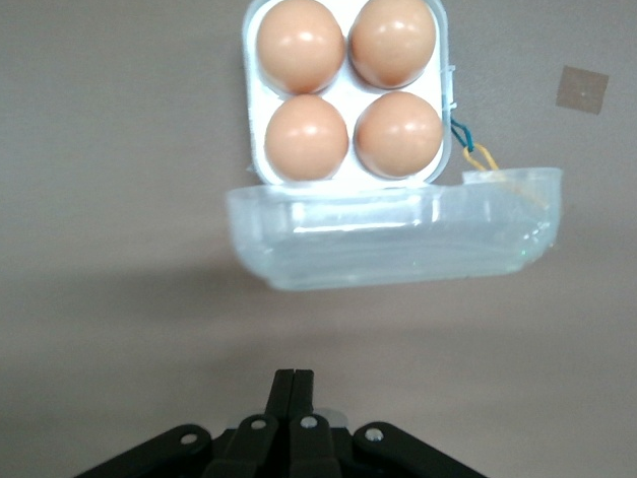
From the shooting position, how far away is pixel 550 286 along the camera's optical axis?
0.248m

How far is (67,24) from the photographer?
0.215 metres

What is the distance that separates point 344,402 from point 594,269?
181 mm

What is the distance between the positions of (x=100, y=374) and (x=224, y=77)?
19.5cm

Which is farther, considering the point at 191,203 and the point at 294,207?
the point at 191,203

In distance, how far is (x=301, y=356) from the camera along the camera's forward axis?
0.246 metres

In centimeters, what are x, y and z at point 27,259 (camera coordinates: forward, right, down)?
(23.0, -17.1, 1.2)

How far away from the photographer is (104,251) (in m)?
0.232

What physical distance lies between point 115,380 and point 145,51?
0.196 meters

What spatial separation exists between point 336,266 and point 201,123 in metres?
0.112

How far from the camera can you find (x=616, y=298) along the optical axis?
0.251 metres

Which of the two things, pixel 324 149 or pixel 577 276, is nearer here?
pixel 324 149

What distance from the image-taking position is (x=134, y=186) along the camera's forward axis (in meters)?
0.228

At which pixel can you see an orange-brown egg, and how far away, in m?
[301, 45], 0.170 m

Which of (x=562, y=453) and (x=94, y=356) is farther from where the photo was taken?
(x=562, y=453)

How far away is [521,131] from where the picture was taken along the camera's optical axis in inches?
9.26

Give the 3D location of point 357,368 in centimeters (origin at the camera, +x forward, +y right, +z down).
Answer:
(24.9, 2.4, 8.3)

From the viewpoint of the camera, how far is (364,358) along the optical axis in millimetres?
248
